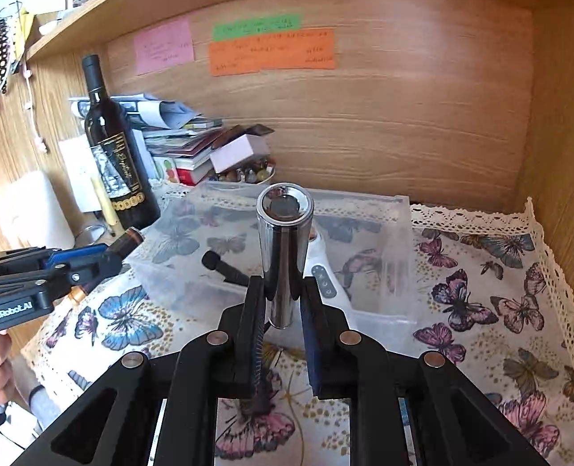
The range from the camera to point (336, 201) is 38 centimetres.
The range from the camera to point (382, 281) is 28 centimetres.
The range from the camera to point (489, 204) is 37 centimetres.
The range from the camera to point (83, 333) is 23 centimetres.
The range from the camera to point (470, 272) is 27 centimetres.
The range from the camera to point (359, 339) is 8 centimetres.
